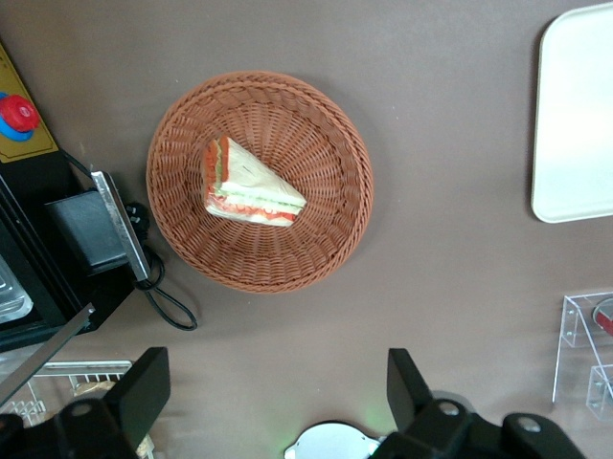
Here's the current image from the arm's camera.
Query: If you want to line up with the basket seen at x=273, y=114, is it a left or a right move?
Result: I'd say left.
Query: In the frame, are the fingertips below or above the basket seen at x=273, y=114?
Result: The fingertips appear below the basket seen at x=273, y=114 in the frame.
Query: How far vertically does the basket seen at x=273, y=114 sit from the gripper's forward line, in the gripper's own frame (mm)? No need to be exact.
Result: Estimate: 153 mm up.
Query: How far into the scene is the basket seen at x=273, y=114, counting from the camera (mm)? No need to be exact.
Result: It's 479 mm away.
